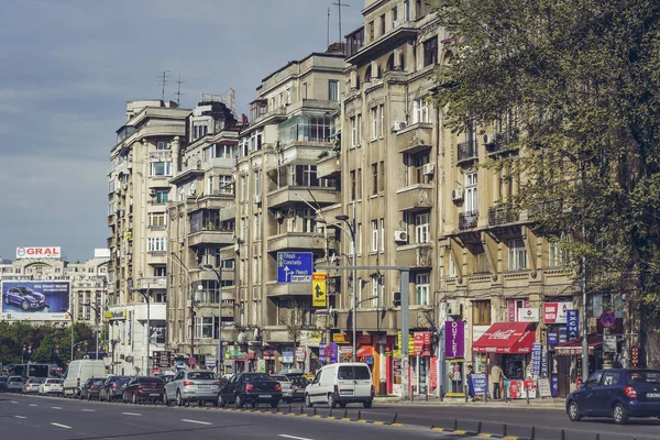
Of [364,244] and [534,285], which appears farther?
[364,244]

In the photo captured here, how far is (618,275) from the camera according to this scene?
1547 inches

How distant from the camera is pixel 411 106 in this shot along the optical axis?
63.6m

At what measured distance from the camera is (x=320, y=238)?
77938 millimetres

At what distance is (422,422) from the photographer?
30375mm

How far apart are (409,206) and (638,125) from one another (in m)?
27.5

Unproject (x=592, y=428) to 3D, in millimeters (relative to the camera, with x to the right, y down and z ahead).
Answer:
(6217, 4940, 28344)

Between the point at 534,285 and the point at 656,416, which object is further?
the point at 534,285

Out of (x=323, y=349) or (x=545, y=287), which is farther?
(x=323, y=349)

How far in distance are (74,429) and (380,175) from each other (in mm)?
37040

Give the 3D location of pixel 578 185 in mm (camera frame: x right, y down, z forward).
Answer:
(7415, -1036, 35750)

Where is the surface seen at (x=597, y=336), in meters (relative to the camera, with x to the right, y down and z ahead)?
(10.75, 4.66, 48.00)

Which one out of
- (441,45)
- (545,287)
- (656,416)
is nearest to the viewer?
(656,416)

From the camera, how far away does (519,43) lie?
3734 cm

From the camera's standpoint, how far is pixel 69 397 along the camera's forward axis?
75.2 m

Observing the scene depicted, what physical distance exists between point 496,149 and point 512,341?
29.1 feet

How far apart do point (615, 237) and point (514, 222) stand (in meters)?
16.9

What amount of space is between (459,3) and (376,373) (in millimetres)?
33168

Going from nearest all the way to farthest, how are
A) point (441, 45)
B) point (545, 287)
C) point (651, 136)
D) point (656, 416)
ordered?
point (656, 416) < point (651, 136) < point (545, 287) < point (441, 45)

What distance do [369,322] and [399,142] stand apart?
1061cm

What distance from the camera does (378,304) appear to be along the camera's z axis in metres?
66.0

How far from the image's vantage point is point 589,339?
48250 millimetres

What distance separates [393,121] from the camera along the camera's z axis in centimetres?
6406
